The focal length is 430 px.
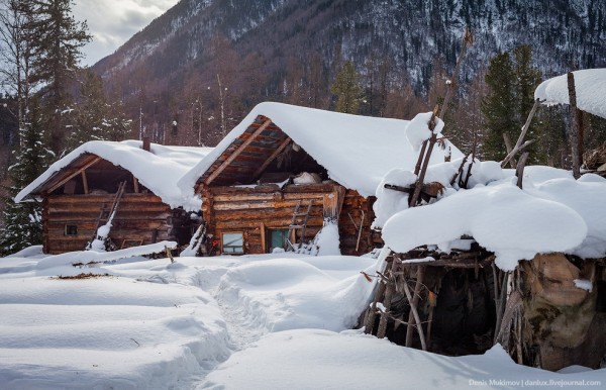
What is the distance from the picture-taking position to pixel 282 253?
13.6 metres

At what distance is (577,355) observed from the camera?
445 centimetres

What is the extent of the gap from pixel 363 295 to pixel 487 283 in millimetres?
1935

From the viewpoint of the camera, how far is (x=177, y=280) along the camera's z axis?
9172 mm

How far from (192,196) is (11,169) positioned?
39.9ft

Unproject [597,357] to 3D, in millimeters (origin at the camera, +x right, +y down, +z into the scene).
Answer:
(3106, 1710, 4535)

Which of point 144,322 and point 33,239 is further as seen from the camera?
point 33,239

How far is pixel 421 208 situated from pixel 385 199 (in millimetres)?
937

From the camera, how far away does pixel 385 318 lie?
5.76 metres

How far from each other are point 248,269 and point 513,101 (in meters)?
20.1

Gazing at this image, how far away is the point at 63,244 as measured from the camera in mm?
17812

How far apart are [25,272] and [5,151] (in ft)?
177

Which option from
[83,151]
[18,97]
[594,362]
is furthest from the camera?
[18,97]

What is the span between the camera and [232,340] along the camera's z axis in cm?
595

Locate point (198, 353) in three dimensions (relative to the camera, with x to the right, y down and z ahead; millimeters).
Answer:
(-1195, 1807, 4914)

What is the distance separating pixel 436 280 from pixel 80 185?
16941 millimetres

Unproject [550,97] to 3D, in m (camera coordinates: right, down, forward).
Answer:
(4.33, -1.70, 7.50)

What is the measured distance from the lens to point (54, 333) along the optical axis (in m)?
4.60

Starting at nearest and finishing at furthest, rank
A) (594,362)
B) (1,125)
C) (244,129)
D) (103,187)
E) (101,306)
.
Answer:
1. (594,362)
2. (101,306)
3. (244,129)
4. (103,187)
5. (1,125)

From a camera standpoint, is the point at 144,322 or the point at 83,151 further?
the point at 83,151

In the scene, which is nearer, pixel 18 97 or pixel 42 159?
pixel 42 159

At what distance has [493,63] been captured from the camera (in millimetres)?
23328

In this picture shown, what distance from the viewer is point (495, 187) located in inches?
206
